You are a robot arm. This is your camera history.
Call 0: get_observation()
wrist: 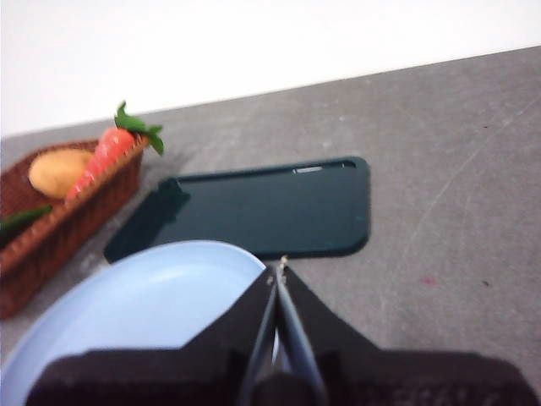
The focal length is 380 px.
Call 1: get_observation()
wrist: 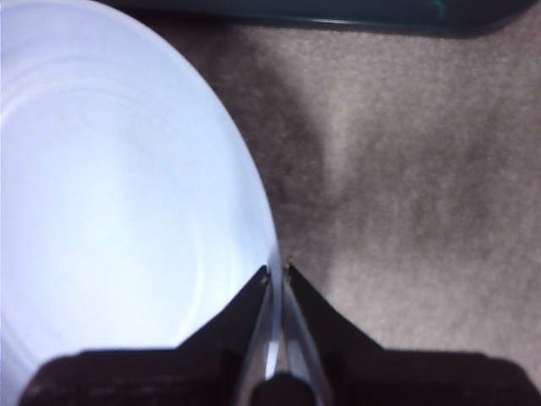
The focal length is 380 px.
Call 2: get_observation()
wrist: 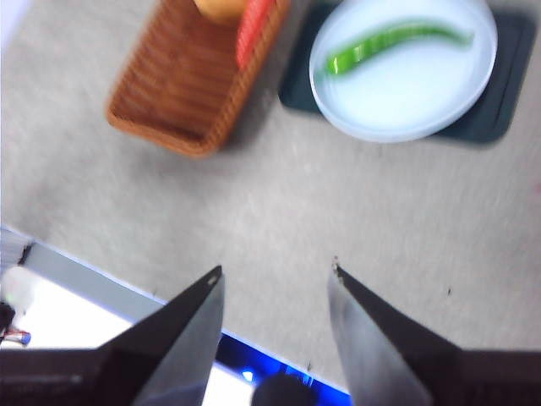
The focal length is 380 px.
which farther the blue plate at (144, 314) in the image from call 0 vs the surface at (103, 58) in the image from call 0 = the surface at (103, 58) in the image from call 0
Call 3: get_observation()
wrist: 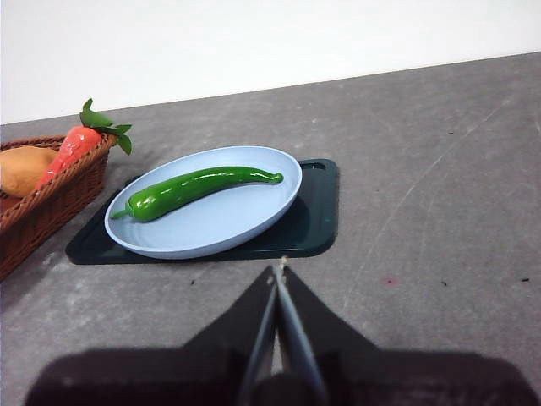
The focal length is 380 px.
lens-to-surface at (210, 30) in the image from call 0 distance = 0.723 metres
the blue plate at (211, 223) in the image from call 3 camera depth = 0.376 metres
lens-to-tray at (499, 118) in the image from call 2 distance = 0.402 metres
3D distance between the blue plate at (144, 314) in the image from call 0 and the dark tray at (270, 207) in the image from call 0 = 0.158 metres
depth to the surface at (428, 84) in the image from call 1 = 0.127 metres
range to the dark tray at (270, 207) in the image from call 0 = 0.398 metres
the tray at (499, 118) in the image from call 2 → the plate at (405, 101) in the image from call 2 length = 0.098 metres
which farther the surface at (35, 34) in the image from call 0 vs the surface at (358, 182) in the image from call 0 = the surface at (35, 34) in the image from call 0
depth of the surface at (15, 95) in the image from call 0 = 0.878 metres
